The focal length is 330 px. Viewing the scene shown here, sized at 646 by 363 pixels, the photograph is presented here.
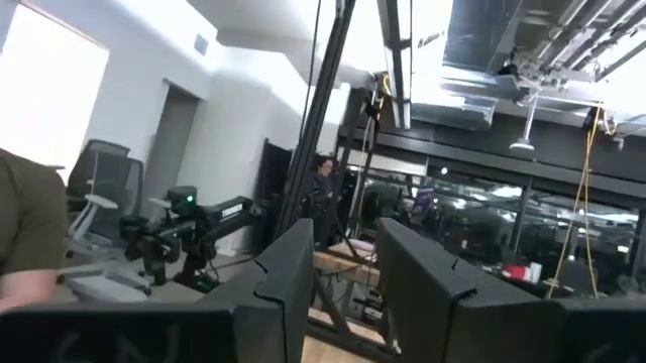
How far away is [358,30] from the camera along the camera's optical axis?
11.064 ft

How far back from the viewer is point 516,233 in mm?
4177

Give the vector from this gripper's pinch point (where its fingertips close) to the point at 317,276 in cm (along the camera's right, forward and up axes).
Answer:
(-1.9, 71.4, -22.5)

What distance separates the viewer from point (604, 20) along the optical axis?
2.489m

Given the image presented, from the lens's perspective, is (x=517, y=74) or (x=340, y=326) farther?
(x=517, y=74)

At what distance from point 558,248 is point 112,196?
4.830m

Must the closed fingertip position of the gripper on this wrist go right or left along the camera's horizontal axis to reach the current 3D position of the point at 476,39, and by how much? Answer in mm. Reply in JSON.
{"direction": "right", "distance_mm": 1336}

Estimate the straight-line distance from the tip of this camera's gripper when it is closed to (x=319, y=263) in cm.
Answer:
179.2

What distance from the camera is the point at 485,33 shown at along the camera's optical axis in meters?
2.709

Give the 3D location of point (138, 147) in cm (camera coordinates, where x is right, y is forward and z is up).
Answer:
(-212.7, 382.7, 36.6)

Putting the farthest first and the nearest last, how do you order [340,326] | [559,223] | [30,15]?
[559,223]
[30,15]
[340,326]

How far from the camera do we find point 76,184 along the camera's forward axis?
239.6 cm

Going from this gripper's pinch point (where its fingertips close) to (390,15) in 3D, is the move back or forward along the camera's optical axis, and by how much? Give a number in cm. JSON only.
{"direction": "forward", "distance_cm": 194.8}

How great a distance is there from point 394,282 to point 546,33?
11.558 feet

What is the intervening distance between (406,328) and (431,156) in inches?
188.16

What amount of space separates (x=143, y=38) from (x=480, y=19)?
3.439 m

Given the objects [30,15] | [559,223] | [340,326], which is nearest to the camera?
[340,326]

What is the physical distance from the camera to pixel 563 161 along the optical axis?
13.753ft

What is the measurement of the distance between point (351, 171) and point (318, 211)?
6.473ft

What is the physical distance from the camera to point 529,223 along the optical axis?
4.158 meters

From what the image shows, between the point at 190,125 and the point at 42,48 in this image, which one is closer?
the point at 42,48

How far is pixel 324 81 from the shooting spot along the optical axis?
2.910 ft

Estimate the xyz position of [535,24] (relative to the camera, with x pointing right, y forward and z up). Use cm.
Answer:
(177.2, 269.3, 127.6)

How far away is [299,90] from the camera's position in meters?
4.915

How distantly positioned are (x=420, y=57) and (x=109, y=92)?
3.264m

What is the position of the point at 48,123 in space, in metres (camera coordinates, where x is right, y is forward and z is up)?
(-2.519, 3.020, 0.514)

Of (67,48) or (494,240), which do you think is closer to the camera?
(67,48)
